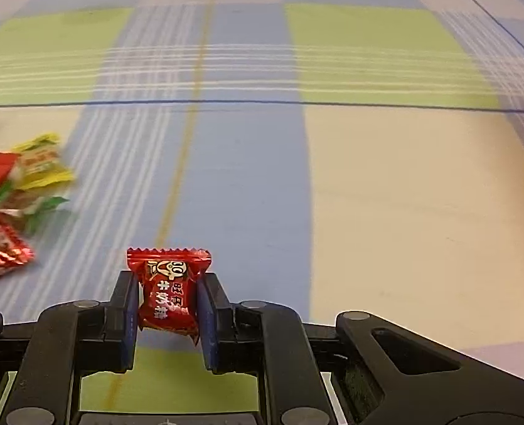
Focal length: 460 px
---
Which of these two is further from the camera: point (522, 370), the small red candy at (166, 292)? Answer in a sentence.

Point (522, 370) is further.

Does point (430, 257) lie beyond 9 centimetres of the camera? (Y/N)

Y

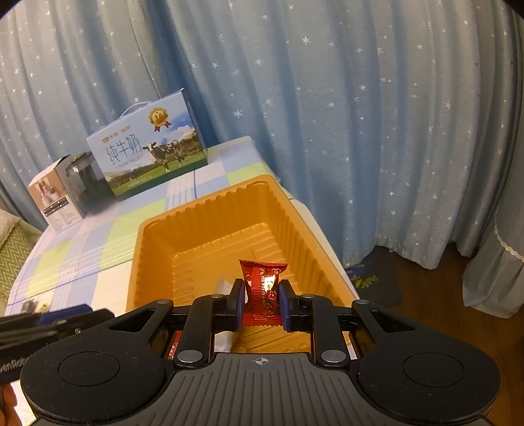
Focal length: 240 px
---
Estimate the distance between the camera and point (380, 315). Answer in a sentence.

The depth is 7.8 centimetres.

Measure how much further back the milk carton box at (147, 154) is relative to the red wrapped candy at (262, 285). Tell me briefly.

41.3 centimetres more distance.

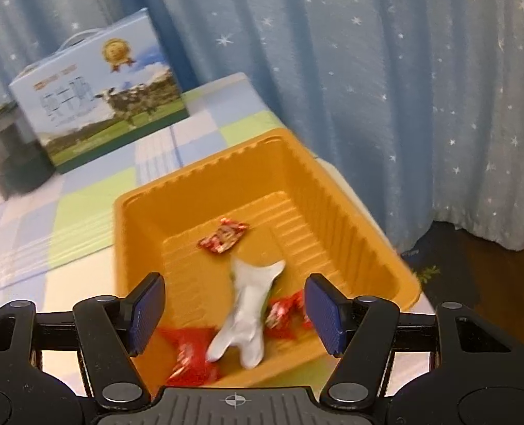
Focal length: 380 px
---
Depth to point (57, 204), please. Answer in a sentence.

It's 58.9 centimetres away.

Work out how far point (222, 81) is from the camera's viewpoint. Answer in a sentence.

The depth is 77.6 centimetres.

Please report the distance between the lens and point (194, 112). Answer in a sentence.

I'd say 69.4 centimetres.

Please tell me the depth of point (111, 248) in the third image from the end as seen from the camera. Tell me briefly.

Depth: 21.8 centimetres.

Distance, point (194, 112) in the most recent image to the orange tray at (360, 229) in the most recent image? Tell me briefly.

Roughly 48.4 centimetres in a straight line.

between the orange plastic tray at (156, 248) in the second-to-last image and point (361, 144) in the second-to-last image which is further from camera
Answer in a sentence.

Point (361, 144) in the second-to-last image is farther.

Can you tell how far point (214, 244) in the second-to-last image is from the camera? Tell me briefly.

Roughly 37.6 centimetres.

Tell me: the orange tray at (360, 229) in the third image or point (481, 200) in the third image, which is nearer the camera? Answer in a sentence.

The orange tray at (360, 229) in the third image sits closer.

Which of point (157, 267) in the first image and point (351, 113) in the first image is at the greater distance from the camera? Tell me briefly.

Farther: point (351, 113) in the first image

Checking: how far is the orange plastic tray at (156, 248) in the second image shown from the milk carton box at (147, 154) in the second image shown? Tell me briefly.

Roughly 32.8 centimetres.

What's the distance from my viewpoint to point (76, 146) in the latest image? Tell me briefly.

About 65.0 centimetres.

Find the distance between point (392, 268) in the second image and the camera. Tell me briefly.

109.1 centimetres, roughly.

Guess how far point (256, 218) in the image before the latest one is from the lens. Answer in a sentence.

It's roughly 38.4 centimetres from the lens.

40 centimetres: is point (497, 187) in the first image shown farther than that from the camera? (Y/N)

N

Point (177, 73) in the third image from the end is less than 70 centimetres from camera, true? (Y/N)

Y

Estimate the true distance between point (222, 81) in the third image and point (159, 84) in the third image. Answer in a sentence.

That's roughly 17.8 centimetres.

